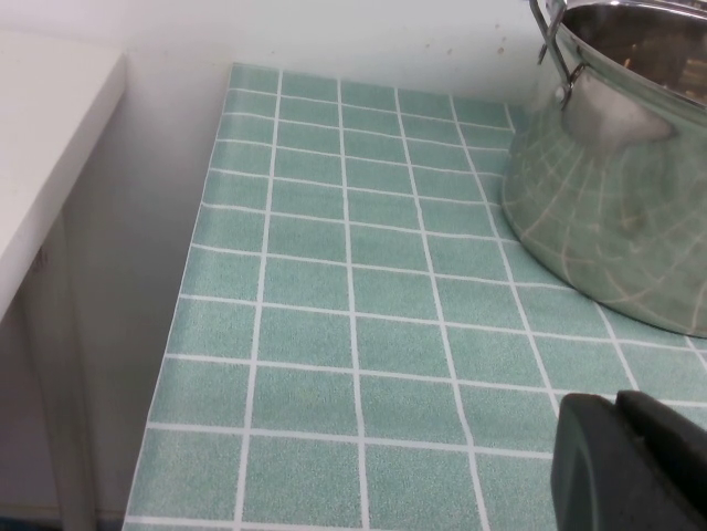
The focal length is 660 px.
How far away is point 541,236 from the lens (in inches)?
15.62

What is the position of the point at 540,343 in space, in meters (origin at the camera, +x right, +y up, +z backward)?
(0.100, -0.036, -0.349)

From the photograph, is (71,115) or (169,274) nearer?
(71,115)

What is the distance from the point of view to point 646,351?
14.13 inches

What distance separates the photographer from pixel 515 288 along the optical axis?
0.382 meters

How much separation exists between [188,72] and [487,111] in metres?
0.250

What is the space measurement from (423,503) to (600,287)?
7.06 inches

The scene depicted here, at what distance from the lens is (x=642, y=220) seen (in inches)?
13.68

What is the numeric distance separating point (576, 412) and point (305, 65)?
1.623 feet

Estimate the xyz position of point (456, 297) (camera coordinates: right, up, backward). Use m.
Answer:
(0.059, -0.012, -0.367)

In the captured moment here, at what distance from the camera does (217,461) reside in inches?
10.36

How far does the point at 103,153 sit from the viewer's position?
596 millimetres

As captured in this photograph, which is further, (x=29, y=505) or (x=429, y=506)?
(x=29, y=505)

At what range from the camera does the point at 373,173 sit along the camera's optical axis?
17.85 inches

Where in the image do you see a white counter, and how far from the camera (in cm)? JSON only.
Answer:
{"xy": [44, 144], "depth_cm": 41.6}

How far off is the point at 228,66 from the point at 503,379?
1.188 feet

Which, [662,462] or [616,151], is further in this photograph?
[616,151]

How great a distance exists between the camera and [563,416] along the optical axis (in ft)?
0.357
